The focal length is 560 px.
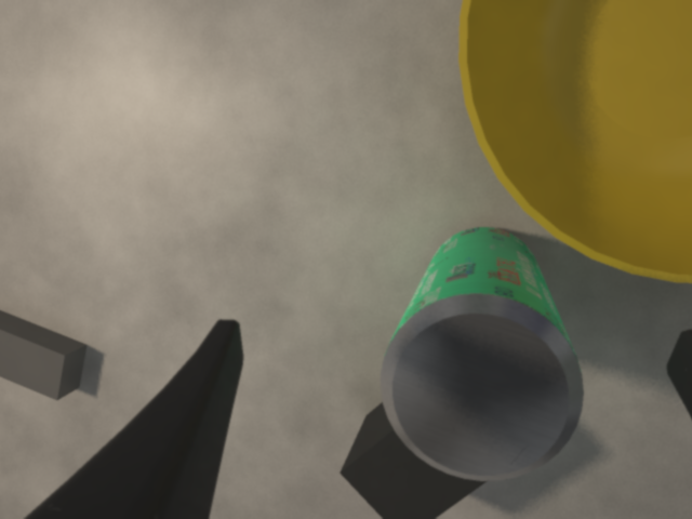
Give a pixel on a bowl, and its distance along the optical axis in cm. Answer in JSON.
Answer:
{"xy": [657, 129], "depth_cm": 23.6}

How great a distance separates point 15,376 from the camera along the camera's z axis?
0.330 meters

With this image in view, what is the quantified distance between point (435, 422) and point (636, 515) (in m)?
0.195

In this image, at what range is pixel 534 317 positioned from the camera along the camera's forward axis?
139mm

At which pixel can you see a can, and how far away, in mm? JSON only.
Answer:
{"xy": [482, 362], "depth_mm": 141}

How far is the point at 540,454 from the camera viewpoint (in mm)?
142

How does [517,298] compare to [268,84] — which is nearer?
[517,298]

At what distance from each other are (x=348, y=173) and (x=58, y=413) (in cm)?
23.7

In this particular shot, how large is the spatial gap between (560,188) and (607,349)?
8.9 centimetres

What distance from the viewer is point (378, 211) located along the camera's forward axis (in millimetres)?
277

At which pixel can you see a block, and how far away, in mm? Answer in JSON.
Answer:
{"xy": [21, 351], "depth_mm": 326}

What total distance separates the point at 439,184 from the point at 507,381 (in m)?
0.143

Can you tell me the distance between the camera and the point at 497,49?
0.725 ft

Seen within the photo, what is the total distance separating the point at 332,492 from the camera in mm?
315

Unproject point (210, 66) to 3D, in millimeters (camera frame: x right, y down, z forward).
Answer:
(-68, -97, 284)

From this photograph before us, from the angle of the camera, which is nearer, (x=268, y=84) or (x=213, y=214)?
(x=268, y=84)

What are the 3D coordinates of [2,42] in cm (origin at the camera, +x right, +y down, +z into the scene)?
(-18.6, -11.8, 31.1)

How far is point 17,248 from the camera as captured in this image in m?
0.335

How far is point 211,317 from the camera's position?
31.2cm
